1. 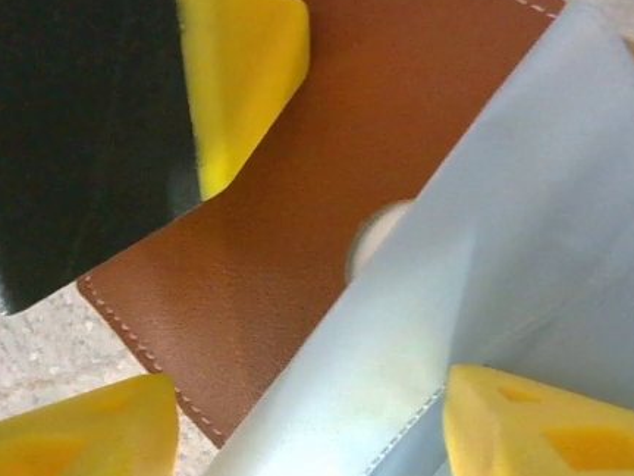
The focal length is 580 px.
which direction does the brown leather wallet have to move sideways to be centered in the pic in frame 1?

Left.

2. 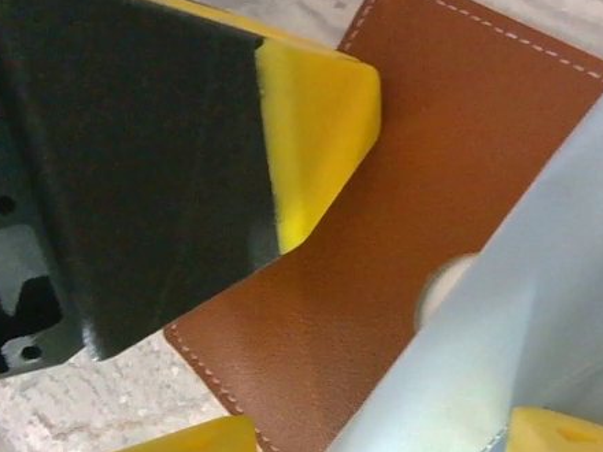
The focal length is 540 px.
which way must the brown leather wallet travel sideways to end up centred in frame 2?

Left.

